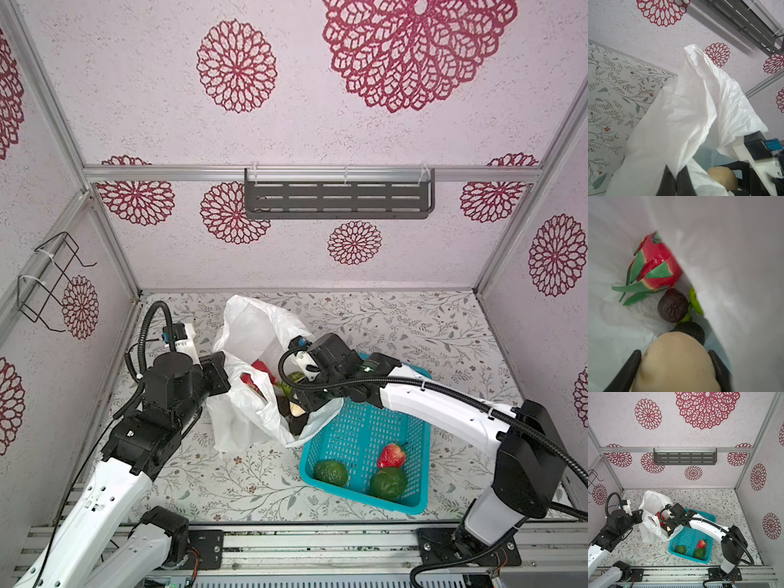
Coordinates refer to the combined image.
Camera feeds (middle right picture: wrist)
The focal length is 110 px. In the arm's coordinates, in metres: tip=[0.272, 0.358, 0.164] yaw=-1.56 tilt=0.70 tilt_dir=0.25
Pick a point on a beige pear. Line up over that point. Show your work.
Beige pear: pixel (676, 370)
Spot straight below the gripper: (673, 356)
Gap right in the picture ≈ 0.006 m
Gap up in the picture ≈ -0.001 m
Picture right, in the arm's axes = (cos(yaw), sin(yaw)) = (cos(-1.56), sin(-1.56)) = (0.011, -1.000)
Picture up, in the arm's axes = (-sin(yaw), cos(yaw)) = (1.000, 0.011)
Move = gap right × picture right + gap up × picture up = 0.006 × (0.011, -1.000) + (-0.001) × (1.000, 0.011) = (-0.001, -0.006) m
Goal = tip + move = (0.272, 0.358) + (-0.001, -0.006) = (0.271, 0.352) m
Distance to move = √((-0.001)² + (-0.006)²) = 0.006 m
Lined up before moving (within 0.02 m)? 0.006 < 0.02, so yes
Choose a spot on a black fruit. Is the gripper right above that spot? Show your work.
Black fruit: pixel (672, 307)
Spot straight below the gripper: (673, 356)
Gap right in the picture ≈ -0.019 m
Gap up in the picture ≈ 0.047 m
Picture right, in the arm's axes = (cos(yaw), sin(yaw)) = (cos(-1.56), sin(-1.56)) = (0.011, -1.000)
Picture up, in the arm's axes = (-sin(yaw), cos(yaw)) = (1.000, 0.011)
Move = gap right × picture right + gap up × picture up = -0.019 × (0.011, -1.000) + 0.047 × (1.000, 0.011) = (0.047, 0.020) m
Goal = tip + move = (0.272, 0.358) + (0.047, 0.020) = (0.319, 0.378) m
Distance to move = √(0.047² + 0.020²) = 0.051 m
Lined up (within 0.02 m)? 0.051 ≥ 0.02, so no
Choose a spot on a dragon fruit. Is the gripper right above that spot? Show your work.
Dragon fruit: pixel (659, 261)
Spot straight below the gripper: (673, 356)
Gap right in the picture ≈ -0.032 m
Gap up in the picture ≈ 0.108 m
Picture right, in the arm's axes = (cos(yaw), sin(yaw)) = (cos(-1.56), sin(-1.56)) = (0.011, -1.000)
Picture up, in the arm's axes = (-sin(yaw), cos(yaw)) = (1.000, 0.011)
Move = gap right × picture right + gap up × picture up = -0.032 × (0.011, -1.000) + 0.108 × (1.000, 0.011) = (0.108, 0.033) m
Goal = tip + move = (0.272, 0.358) + (0.108, 0.033) = (0.380, 0.391) m
Distance to move = √(0.108² + 0.033²) = 0.113 m
Lined up (within 0.02 m)? 0.113 ≥ 0.02, so no
